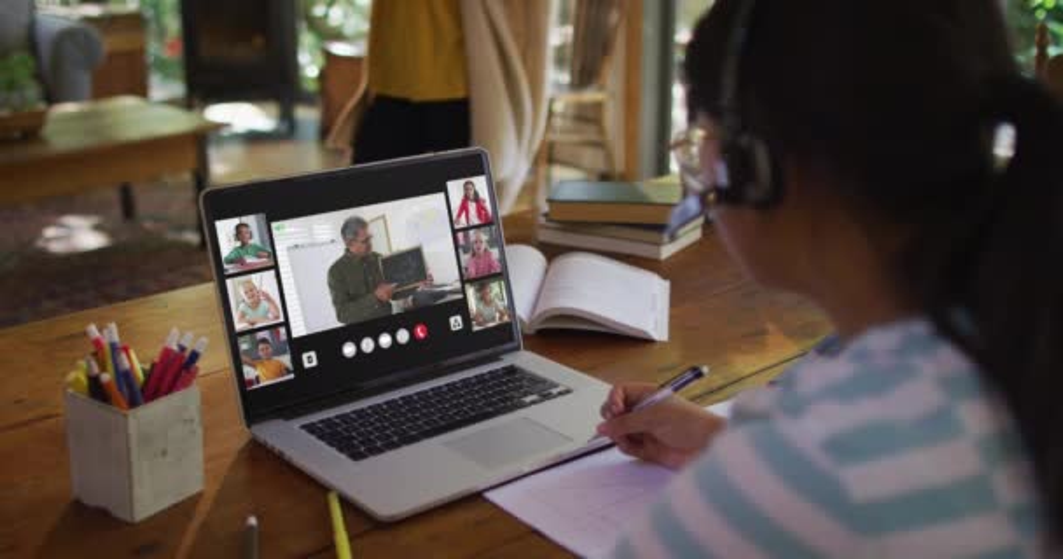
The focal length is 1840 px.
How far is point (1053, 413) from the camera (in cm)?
111.5
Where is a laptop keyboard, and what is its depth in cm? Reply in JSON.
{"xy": [434, 411], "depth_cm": 165.5}
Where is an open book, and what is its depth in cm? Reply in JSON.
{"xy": [586, 294], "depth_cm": 189.5}
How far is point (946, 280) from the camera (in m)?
1.15
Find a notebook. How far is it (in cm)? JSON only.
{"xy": [390, 348], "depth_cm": 170.7}
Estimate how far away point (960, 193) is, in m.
1.16
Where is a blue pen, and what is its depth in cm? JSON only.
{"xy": [668, 390], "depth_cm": 160.3}
